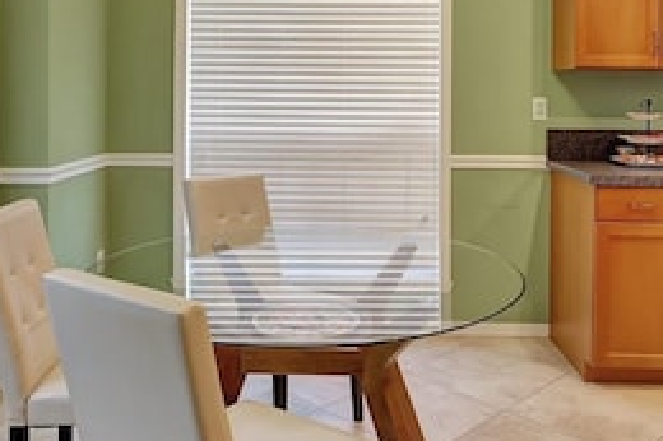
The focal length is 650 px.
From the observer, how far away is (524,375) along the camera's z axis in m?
3.03

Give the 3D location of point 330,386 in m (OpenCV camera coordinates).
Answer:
(-0.01, 0.66, 2.93)

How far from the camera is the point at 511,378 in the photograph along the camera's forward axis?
2998 mm

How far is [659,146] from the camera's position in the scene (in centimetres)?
320

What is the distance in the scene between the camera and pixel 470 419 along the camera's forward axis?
2639 millimetres

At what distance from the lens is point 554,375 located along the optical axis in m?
3.04

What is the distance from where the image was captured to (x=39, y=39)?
2.59m

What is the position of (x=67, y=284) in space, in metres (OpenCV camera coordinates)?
(-0.46, 0.10, 1.18)

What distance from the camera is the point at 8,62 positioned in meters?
2.59

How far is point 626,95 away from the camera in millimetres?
3246

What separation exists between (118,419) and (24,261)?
813 millimetres

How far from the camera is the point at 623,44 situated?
2.92 metres

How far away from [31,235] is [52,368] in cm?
37

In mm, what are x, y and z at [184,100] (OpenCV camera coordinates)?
(-765, -649, 3324)

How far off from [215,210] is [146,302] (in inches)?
60.5
